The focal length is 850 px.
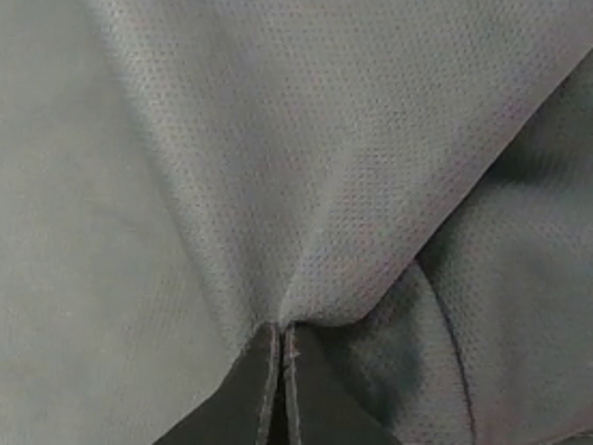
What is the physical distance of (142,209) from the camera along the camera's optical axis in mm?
200

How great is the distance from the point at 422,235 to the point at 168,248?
2.88 inches

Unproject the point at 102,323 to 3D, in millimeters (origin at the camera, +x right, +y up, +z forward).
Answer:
(-48, -25, 209)

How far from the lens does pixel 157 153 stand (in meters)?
0.157

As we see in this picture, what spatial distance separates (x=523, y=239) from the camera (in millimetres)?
154

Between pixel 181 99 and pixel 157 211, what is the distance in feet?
0.158

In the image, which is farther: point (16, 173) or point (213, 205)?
point (16, 173)

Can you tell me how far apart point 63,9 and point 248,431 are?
134 mm

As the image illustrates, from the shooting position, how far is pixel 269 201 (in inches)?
6.08

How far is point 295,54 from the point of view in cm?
15.6

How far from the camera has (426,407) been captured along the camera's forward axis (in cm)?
15.0

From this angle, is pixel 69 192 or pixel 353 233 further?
pixel 69 192

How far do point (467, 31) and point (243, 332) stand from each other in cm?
6.7

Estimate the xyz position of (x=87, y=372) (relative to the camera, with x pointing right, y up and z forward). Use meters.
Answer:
(-0.053, -0.038, 0.213)

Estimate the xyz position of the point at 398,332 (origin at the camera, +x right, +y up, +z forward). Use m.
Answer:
(0.018, -0.020, 0.153)

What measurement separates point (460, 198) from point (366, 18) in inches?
1.45

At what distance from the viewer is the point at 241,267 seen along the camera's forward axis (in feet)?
0.504

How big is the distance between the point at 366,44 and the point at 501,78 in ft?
0.081

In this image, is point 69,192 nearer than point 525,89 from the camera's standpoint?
No

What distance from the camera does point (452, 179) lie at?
148 millimetres

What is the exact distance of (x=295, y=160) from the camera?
15.4cm
